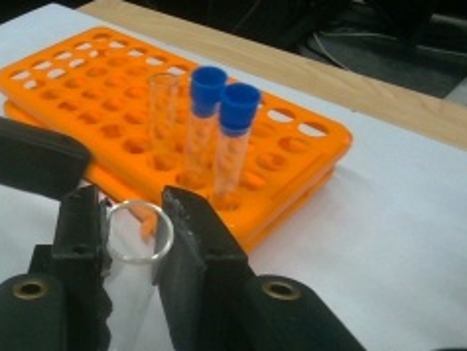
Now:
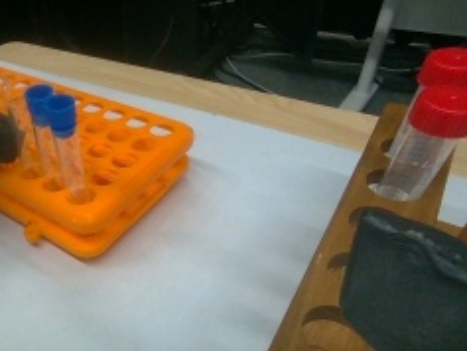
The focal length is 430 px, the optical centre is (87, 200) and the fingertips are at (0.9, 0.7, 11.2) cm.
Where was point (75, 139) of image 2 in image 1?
[244, 138]
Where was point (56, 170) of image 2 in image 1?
[193, 163]
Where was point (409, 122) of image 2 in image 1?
out of view
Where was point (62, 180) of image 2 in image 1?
[201, 177]
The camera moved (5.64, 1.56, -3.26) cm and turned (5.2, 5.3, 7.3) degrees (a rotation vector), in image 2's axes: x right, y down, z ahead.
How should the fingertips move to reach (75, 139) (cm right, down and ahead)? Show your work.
In image 1: (244, 138)
Lens distortion: small
With the camera's turn undone = (244, 138) rotated by (-5.2, -5.3, -7.3) degrees = (193, 162)
Disparity in x = 193 - 75 = 118 px
Pixels from centre = 193 - 87 = 106 px
Depth = (focal length * move right - pixels from centre * move ahead) / disparity = (430 * 5.64 - 106 * (-3.26)) / 118 = (2425.2 - (-345.56)) / 118 = 2770.76 / 118 = 23.5 cm
Right of the camera = (x - centre x) * depth / focal length = (75 - 87) * 23.5 / 430 = -0.7 cm
Down from the camera = (y - centre y) * depth / focal length = (139 - 200) * 23.5 / 430 = -3.3 cm
Offset = (right, down, depth) - fingertips = (-0.7, -3.3, 23.5) - (0.9, 0.7, 11.2) = (-1.6, -4.0, 12.3) cm
Between the fingers? no
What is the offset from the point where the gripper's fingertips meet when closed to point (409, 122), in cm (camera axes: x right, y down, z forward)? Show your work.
In image 1: out of view, so can't triangulate
Estimated depth: about 16.6 cm
Right of the camera: about 12.6 cm
Down from the camera: about -3.0 cm
Offset = (right, down, depth) - fingertips = (12.6, -3.0, 16.6) - (0.9, 0.7, 11.2) = (11.7, -3.7, 5.4) cm
Between the fingers? no
